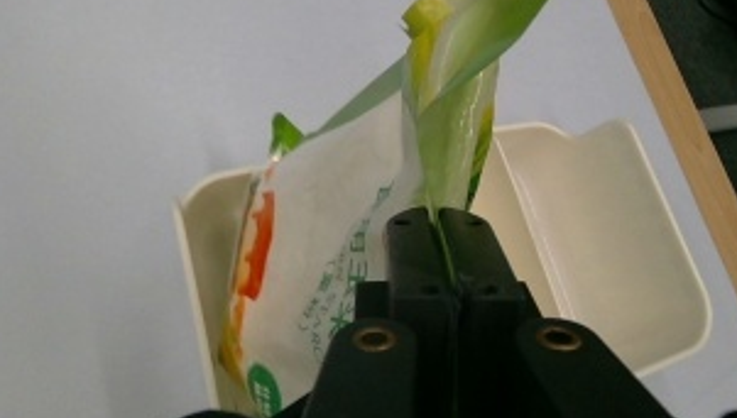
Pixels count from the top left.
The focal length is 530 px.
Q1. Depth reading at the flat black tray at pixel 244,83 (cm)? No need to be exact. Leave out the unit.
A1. No flat black tray visible

